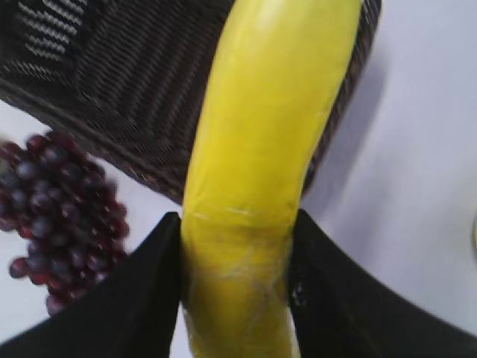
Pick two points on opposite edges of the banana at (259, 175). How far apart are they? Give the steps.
Real span ~ 2.9 cm
Opposite edges: (191, 162), (301, 183)
Span in pixels = sqrt((301 - 191)**2 + (183 - 162)**2) = 112 px
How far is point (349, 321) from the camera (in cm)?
6.4
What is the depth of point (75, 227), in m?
0.34
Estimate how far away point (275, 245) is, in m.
0.10
